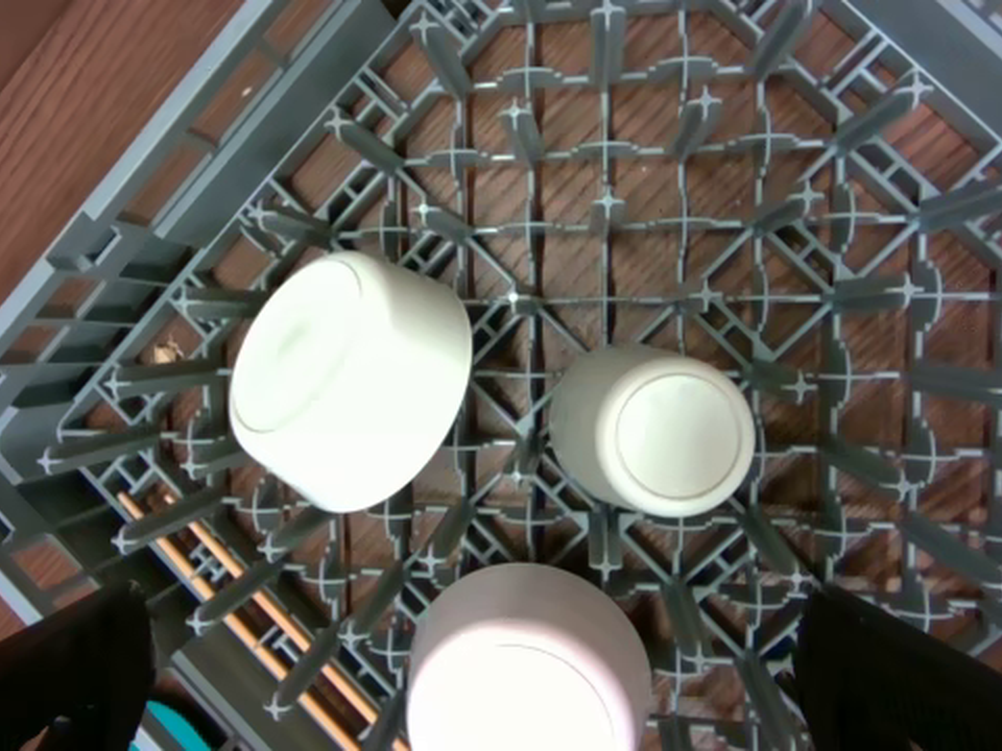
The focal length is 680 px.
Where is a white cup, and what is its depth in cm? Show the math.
Position in the image: (355, 357)
Edges: (295, 487), (403, 270)
Apparent size = √((403 - 295)² + (487 - 270)²) = 242 px
Physical size ≈ 10.0 cm
Depth = focal length · physical size / apparent size = 680 · 10.0 / 242 = 28.1 cm
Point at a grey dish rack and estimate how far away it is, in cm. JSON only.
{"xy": [72, 457], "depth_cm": 36.8}
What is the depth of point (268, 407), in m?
0.282
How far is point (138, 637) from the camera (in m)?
0.093
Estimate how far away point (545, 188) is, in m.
0.360
